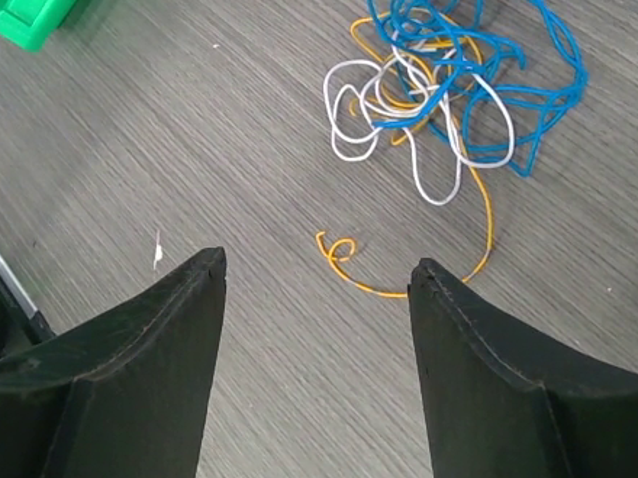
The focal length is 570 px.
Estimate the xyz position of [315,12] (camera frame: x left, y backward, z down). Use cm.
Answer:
(0.2, -29.3, -12.0)

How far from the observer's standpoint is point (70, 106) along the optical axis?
375 millimetres

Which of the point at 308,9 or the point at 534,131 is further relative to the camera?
the point at 308,9

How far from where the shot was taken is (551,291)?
24.3 centimetres

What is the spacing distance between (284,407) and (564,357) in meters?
0.237

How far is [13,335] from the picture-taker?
0.385 m

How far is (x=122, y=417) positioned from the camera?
7.8 centimetres

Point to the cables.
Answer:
[454, 86]

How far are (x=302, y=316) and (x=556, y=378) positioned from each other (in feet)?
0.755

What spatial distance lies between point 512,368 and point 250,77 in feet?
0.871

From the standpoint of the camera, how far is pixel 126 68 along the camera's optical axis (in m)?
0.353

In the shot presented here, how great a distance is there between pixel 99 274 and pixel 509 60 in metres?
0.273

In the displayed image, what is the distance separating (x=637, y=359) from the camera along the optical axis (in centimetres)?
22.9

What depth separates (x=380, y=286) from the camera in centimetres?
27.8

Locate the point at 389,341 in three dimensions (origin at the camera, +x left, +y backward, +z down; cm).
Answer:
(-3.4, -27.7, 4.9)

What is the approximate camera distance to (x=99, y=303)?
363 millimetres

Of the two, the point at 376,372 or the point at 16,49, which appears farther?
the point at 16,49

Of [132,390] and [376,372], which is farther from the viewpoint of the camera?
[376,372]
